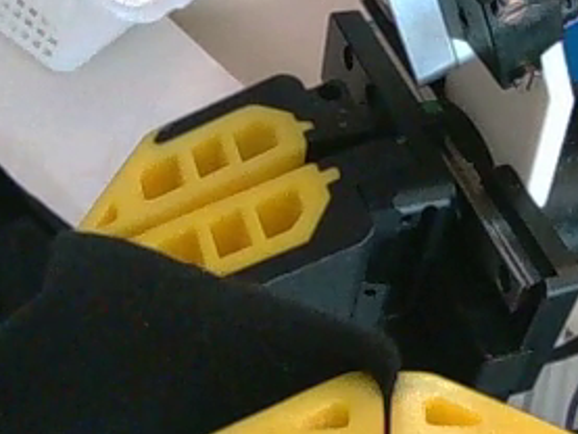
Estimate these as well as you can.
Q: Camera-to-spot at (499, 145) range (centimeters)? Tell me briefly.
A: About 18.3 centimetres from the camera.
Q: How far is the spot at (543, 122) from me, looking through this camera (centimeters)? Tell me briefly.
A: Close to 16.6 centimetres.
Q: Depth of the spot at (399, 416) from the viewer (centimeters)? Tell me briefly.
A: Roughly 8.1 centimetres.
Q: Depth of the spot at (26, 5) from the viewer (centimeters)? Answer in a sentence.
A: It's roughly 59.2 centimetres from the lens.
